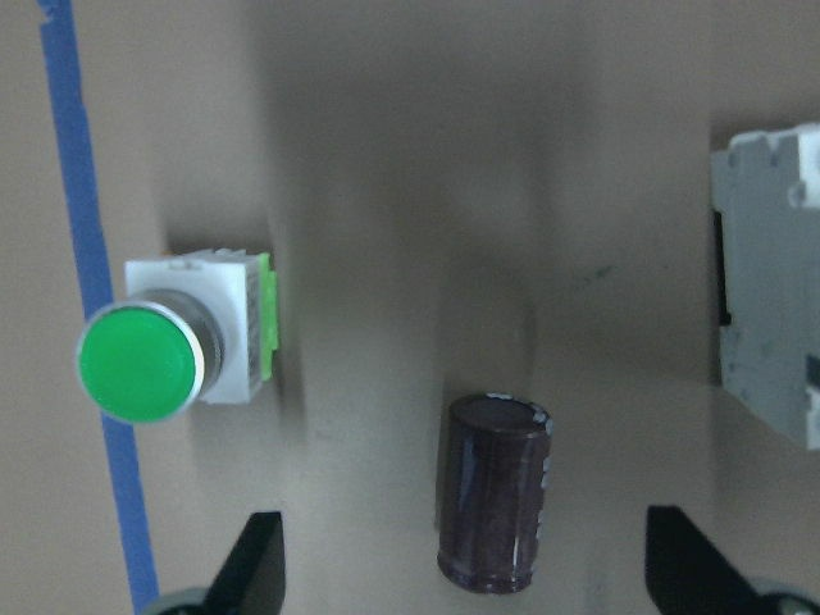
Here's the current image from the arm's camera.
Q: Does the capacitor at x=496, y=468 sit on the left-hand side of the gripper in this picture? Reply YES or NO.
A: NO
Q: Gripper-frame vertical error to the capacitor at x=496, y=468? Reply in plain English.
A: In the end effector frame, the vertical misalignment between the approach axis and the capacitor at x=496, y=468 is 1.3 cm up.
